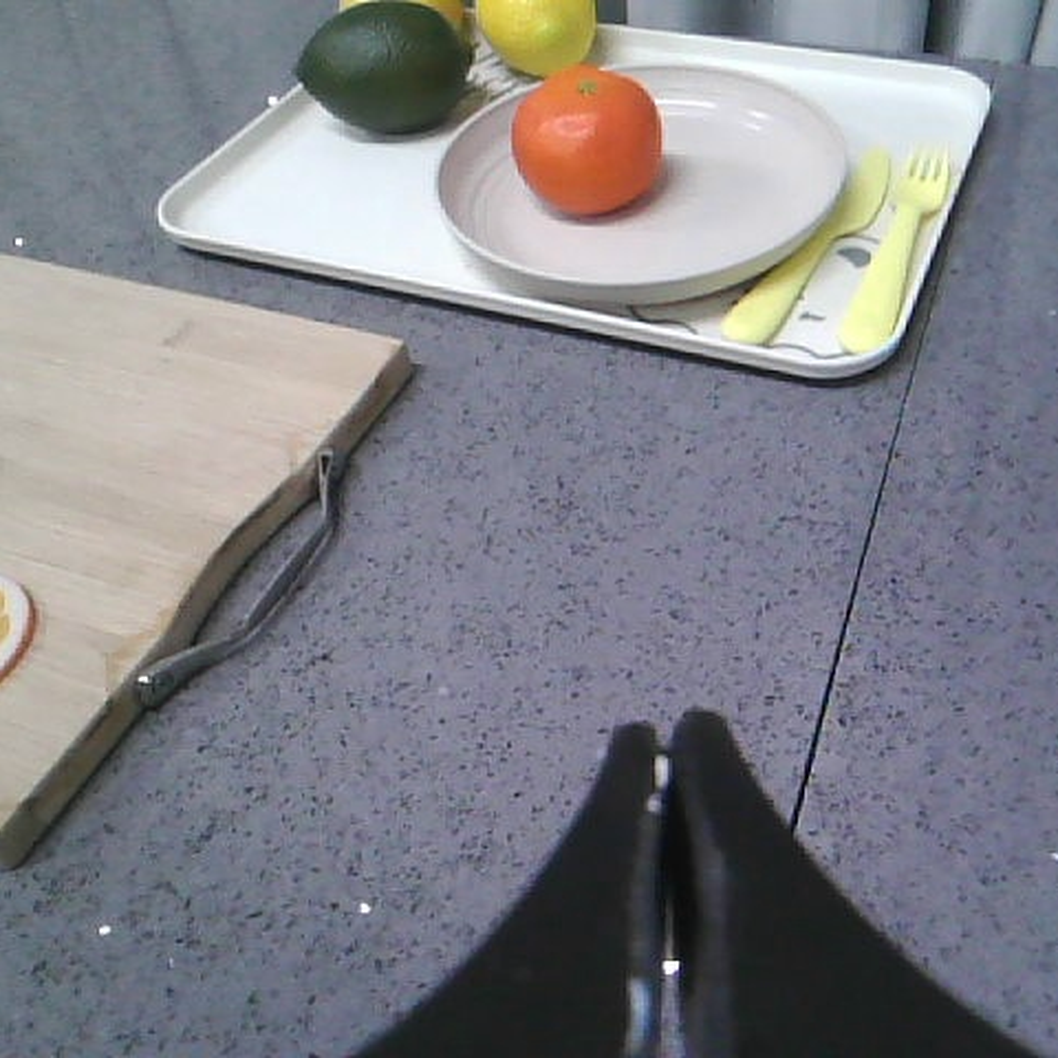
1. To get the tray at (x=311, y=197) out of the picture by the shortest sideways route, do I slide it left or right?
left
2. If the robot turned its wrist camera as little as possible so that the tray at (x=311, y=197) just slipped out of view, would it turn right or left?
right
